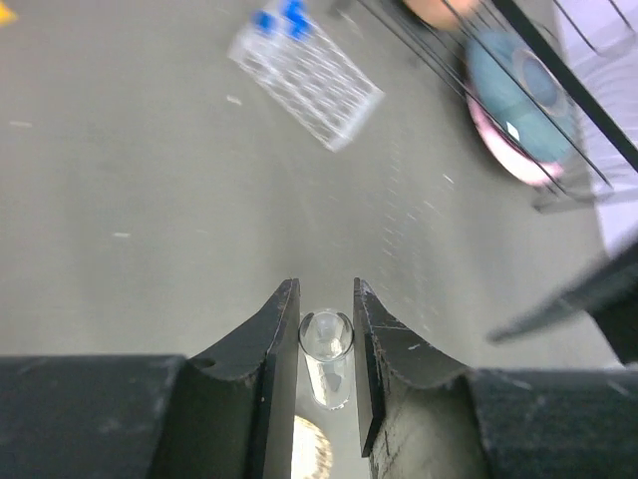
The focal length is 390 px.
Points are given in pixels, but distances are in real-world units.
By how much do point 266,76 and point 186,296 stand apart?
8.75 inches

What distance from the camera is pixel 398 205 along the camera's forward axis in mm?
446

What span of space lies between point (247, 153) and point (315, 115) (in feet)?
0.277

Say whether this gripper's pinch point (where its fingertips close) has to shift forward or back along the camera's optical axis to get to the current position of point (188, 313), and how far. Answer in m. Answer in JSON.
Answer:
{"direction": "forward", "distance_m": 0.178}

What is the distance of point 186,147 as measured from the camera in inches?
13.55

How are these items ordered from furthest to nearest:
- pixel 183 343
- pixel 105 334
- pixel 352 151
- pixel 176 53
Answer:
pixel 352 151 → pixel 176 53 → pixel 183 343 → pixel 105 334

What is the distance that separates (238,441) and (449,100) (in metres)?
0.525

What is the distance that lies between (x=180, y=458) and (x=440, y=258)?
45.0 cm

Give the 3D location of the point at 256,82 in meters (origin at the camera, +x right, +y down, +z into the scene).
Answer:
(-0.067, -0.156, 0.383)

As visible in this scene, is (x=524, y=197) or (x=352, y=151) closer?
(x=352, y=151)

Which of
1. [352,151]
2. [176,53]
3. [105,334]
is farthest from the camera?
[352,151]

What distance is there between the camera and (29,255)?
282 millimetres

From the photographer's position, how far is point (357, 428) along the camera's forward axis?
0.387m

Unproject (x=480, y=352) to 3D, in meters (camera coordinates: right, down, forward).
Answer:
(0.193, 0.138, 0.477)

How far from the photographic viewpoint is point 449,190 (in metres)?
0.485

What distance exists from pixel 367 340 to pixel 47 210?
297 mm

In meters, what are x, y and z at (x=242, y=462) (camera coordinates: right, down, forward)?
(-0.014, 0.038, 0.066)

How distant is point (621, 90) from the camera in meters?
0.588

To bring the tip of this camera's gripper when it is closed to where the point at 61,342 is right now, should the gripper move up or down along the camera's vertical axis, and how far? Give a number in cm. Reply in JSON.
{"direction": "down", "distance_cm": 5.6}

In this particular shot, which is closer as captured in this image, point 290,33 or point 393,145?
point 290,33

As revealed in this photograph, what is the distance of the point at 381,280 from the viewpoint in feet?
1.384

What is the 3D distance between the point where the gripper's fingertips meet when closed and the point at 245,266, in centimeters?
21.9

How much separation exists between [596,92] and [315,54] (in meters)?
0.497

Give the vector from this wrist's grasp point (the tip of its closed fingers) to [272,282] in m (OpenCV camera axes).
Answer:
(-0.049, 0.021, 0.216)

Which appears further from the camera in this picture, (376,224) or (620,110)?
(620,110)

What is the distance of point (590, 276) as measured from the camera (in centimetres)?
22.1

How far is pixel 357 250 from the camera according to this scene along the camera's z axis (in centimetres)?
41.3
